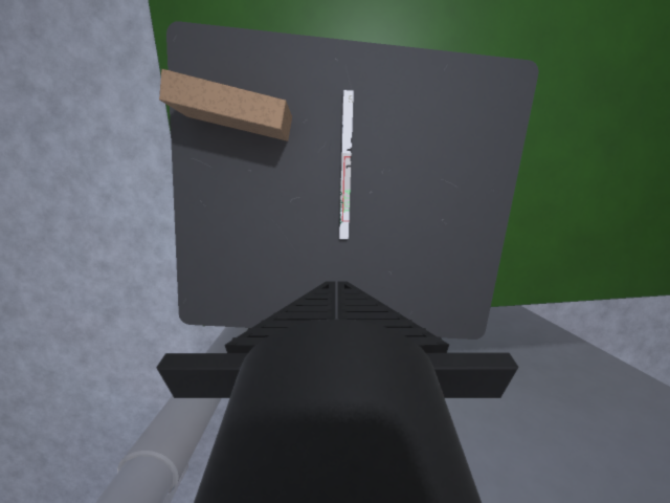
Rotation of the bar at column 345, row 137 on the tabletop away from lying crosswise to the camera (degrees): 89°
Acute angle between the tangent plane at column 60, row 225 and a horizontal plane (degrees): 0°
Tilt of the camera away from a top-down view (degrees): 12°
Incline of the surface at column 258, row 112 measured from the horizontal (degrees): 0°
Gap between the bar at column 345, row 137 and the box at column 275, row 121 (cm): 6 cm
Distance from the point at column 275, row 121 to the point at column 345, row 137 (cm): 9 cm
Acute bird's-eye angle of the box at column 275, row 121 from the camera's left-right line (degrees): 13°
